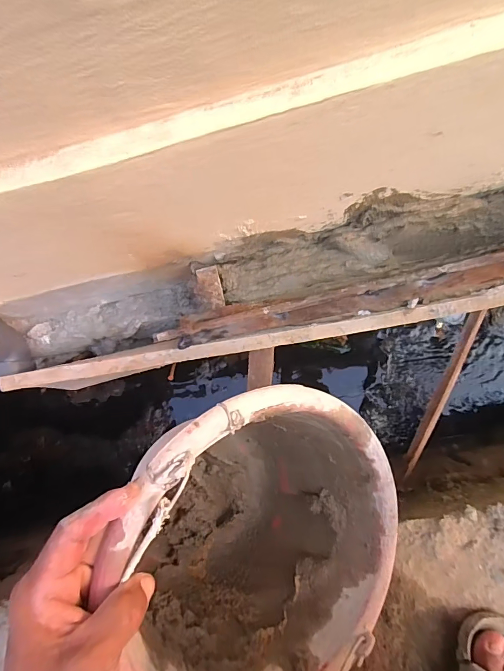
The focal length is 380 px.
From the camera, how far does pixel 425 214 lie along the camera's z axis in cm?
40.0

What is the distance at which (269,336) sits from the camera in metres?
0.43

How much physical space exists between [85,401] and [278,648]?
0.66 meters

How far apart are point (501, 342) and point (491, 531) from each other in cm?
46.4

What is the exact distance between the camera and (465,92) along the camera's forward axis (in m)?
0.25

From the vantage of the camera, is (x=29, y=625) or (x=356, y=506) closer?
(x=29, y=625)

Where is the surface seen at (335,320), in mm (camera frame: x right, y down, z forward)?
(91, -16, 421)

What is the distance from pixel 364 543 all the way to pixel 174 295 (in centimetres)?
36.2

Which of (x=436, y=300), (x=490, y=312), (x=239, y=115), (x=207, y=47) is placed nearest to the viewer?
(x=207, y=47)

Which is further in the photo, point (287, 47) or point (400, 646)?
point (400, 646)

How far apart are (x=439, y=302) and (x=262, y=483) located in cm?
28.2

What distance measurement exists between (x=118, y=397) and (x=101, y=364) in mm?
427

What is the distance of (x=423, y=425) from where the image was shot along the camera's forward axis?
0.53 meters

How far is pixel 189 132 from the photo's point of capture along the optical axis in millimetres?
243

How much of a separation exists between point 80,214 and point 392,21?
242 millimetres

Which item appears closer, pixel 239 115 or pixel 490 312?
pixel 239 115

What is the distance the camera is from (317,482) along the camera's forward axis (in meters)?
0.39

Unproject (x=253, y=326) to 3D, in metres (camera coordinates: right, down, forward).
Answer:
(0.001, -0.010, 0.418)

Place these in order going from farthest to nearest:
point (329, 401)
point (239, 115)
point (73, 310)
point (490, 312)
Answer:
point (490, 312) > point (73, 310) > point (329, 401) > point (239, 115)

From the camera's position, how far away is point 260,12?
0.617 feet

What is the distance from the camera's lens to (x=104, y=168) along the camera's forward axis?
0.25 m

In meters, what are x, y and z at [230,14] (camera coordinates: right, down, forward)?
(-0.010, -0.156, 0.186)

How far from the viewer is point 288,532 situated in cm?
40.6
